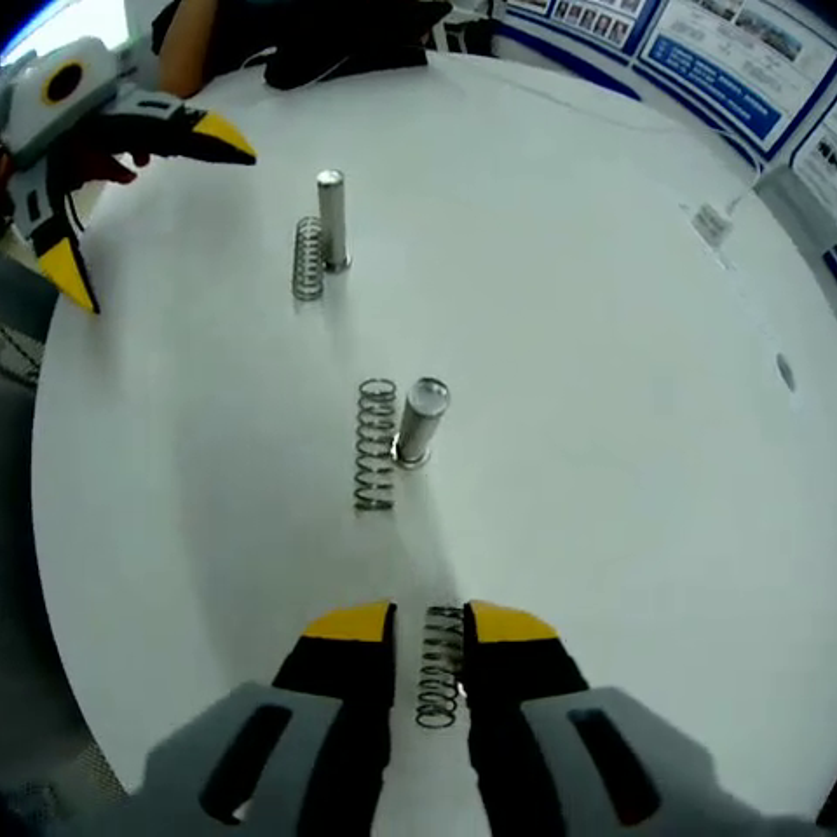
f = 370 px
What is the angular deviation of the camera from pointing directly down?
Approximately 21 degrees
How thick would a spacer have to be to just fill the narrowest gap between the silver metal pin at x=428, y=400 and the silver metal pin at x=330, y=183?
Approximately 9.8 centimeters
